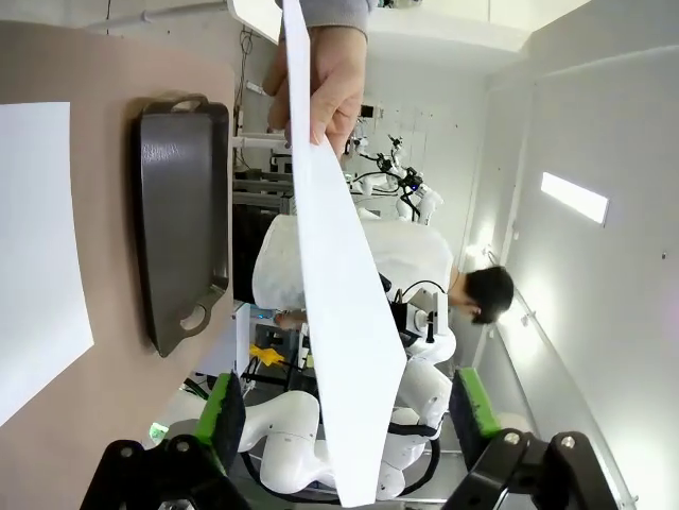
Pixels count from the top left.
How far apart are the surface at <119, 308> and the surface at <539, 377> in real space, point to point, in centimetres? 312 centimeters
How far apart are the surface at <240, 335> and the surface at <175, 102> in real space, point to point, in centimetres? 190 centimeters
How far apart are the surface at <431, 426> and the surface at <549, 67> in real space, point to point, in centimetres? 341 centimeters
